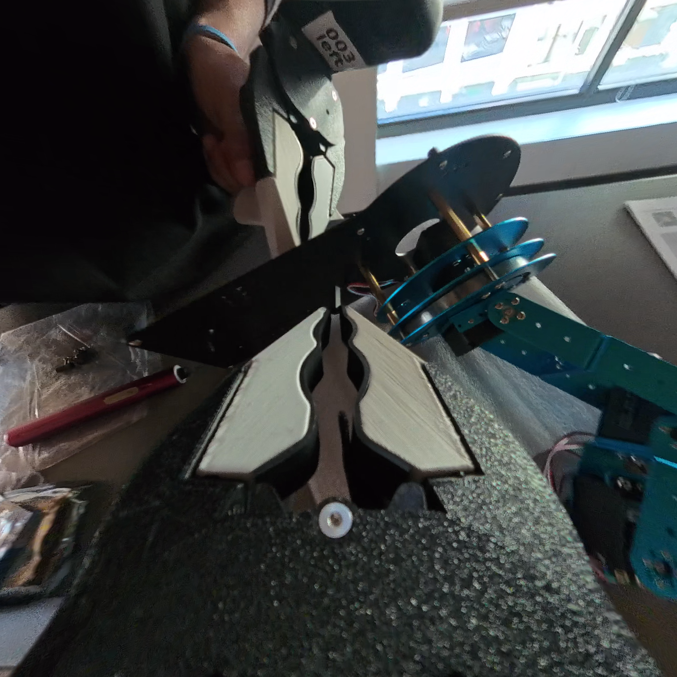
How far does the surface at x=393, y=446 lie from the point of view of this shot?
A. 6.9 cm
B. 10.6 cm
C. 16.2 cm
A

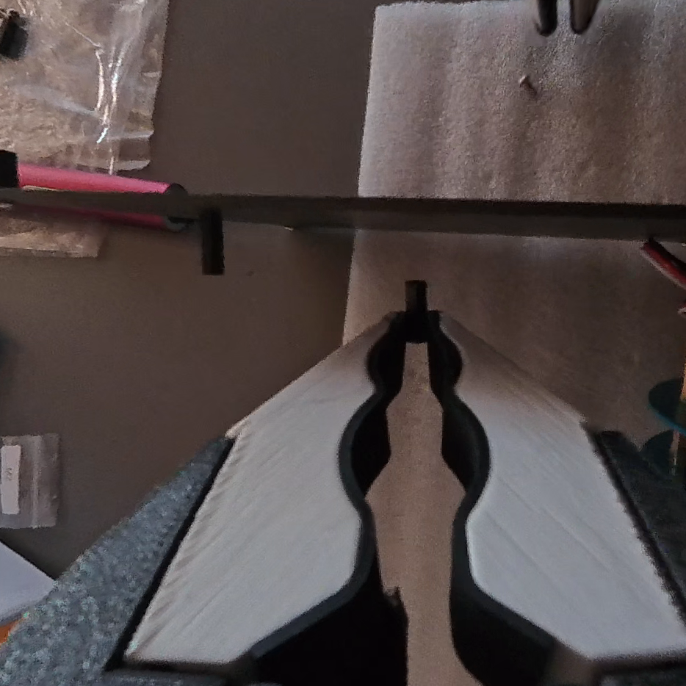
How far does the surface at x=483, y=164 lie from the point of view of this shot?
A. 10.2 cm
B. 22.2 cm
B

